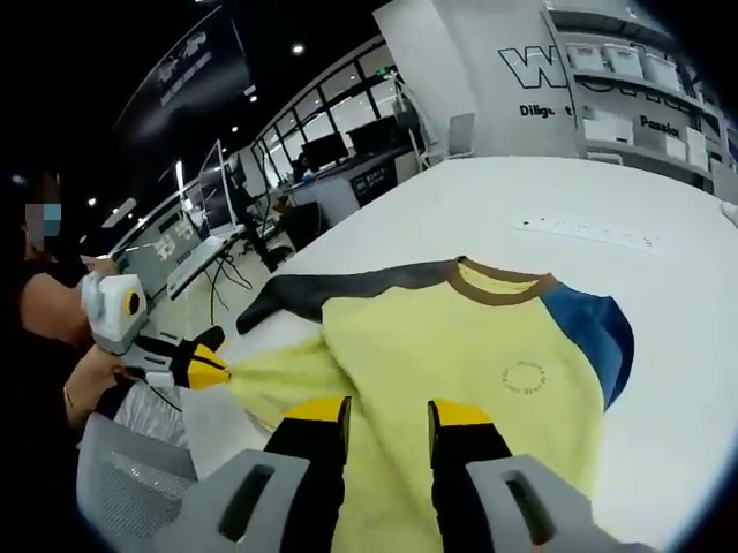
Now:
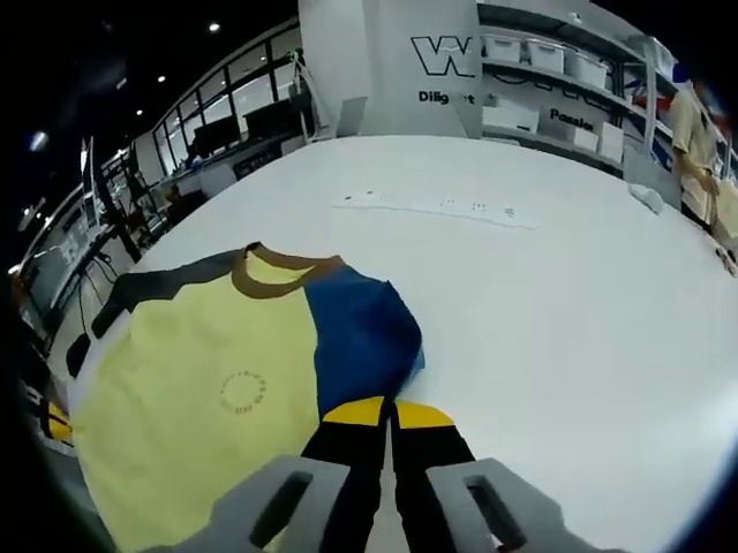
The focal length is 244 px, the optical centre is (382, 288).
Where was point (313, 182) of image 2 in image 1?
[483, 201]
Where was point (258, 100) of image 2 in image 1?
[359, 118]
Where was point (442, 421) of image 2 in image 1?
on the gripper
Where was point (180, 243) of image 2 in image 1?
[338, 254]
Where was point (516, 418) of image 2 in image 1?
out of view
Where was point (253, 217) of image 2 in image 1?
[434, 232]
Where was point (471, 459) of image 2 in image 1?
on the gripper
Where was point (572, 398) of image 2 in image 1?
out of view
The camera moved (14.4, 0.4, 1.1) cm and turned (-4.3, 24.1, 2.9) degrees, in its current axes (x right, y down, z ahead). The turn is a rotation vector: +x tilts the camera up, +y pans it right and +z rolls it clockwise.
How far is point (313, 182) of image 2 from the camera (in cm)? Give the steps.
In image 1: (483, 201)
Lens distortion: too large to triangulate
Estimated depth ≈ 45.8 cm
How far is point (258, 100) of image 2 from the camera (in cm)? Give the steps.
In image 1: (359, 118)
Lens distortion: too large to triangulate
Estimated depth ≈ 250.2 cm
